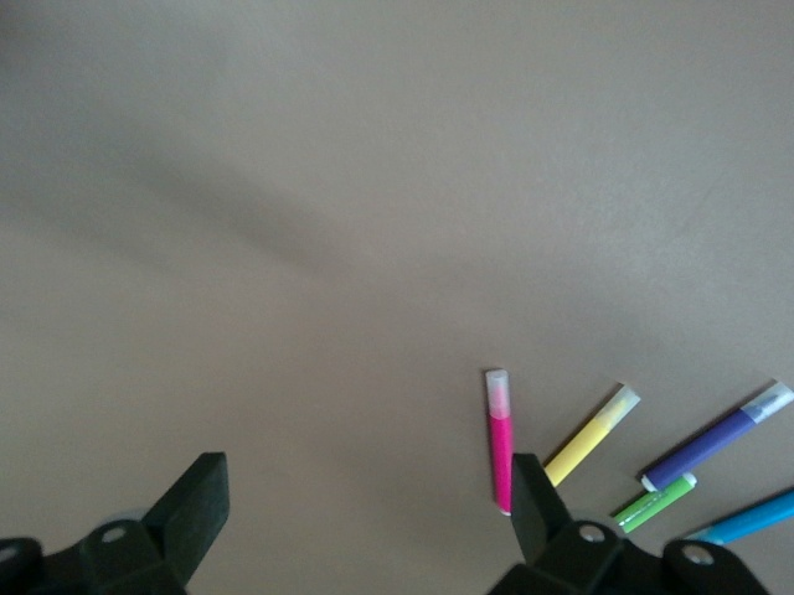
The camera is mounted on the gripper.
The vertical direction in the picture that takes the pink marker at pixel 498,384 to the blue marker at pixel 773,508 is down.
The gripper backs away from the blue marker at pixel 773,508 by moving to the left.
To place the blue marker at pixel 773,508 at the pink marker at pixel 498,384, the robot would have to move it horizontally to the left in the image.
